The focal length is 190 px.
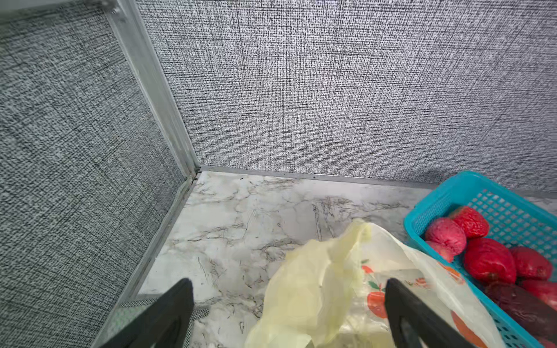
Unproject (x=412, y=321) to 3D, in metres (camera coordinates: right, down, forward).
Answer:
(0.048, 0.051, 0.073)

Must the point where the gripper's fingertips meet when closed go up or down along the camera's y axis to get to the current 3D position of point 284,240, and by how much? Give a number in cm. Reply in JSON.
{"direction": "down", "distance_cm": 8.0}

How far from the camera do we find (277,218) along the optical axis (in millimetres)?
465

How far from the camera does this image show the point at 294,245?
423 mm

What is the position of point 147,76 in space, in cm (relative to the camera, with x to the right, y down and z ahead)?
(-29.3, -20.1, 41.6)

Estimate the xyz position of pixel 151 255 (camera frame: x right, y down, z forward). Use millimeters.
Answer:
(-289, 157, 420)

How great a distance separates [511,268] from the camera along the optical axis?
0.358 metres

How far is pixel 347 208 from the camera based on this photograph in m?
0.487

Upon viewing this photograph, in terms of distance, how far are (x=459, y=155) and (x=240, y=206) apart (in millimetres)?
580

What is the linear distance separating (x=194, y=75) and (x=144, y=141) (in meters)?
0.180

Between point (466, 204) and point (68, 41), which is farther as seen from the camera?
point (466, 204)

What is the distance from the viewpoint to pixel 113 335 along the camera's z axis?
0.307 metres

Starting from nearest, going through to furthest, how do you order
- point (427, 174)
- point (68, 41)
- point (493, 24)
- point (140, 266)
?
point (68, 41) → point (493, 24) → point (140, 266) → point (427, 174)

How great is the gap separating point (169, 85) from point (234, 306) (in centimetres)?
46.5

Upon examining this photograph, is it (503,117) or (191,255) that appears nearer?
(191,255)

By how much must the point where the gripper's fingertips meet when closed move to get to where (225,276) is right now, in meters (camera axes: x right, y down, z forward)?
(-0.116, 0.131, 0.284)

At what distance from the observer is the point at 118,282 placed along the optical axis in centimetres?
39.7

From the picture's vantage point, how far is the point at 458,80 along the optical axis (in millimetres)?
400

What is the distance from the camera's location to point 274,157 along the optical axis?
56.3cm

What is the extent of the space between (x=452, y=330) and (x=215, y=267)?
1.302 ft

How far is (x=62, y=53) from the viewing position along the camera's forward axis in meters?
0.282

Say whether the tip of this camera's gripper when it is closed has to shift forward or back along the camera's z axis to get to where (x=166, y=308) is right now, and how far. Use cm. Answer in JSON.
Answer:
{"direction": "back", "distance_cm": 2.2}

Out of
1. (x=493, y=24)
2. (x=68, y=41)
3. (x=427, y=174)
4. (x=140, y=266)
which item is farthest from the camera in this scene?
(x=427, y=174)

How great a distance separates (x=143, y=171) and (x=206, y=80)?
0.241 meters

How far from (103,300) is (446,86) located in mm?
790

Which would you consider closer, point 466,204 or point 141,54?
point 141,54

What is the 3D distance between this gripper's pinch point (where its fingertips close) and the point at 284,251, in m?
0.333
